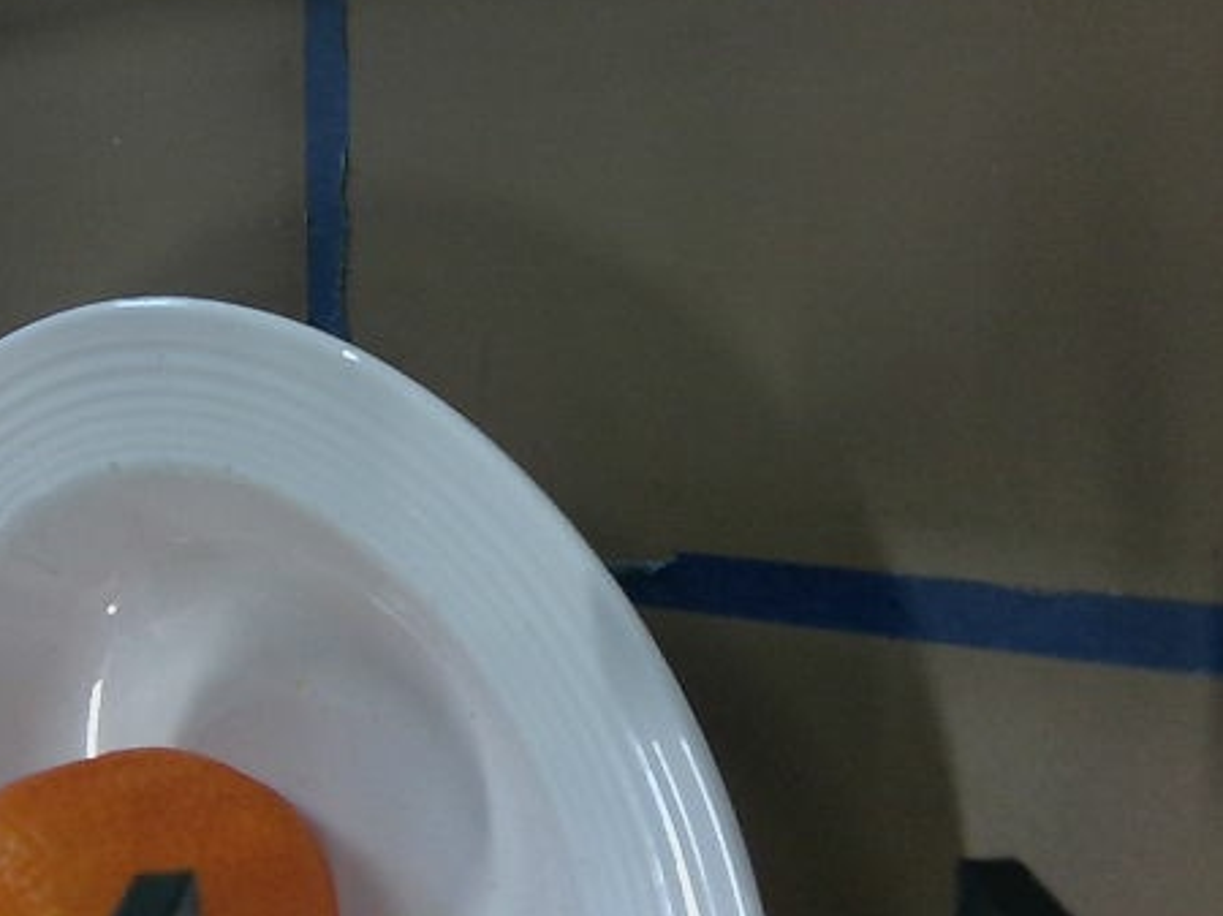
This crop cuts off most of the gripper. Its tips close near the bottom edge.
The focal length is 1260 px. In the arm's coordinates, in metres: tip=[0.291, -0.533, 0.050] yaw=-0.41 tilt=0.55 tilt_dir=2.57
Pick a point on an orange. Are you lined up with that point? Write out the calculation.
Orange: pixel (14, 890)
Spot straight below the gripper: (651, 834)
Error right in the picture ~ -0.094 m
Error up in the picture ~ -0.012 m
Picture right, in the arm's axes = (cos(yaw), sin(yaw)) = (cos(-0.41), sin(-0.41)) = (0.917, -0.399)
Picture up, in the arm's axes = (-sin(yaw), cos(yaw)) = (0.399, 0.917)
Move = error right * picture right + error up * picture up = -0.094 * (0.917, -0.399) + (-0.012) * (0.399, 0.917) = (-0.091, 0.027) m
New position = tip + move = (0.291, -0.533) + (-0.091, 0.027) = (0.200, -0.506) m
Distance to move = sqrt((-0.091)**2 + 0.027**2) = 0.095 m
Lined up (within 0.02 m)? 0.095 >= 0.02, so no
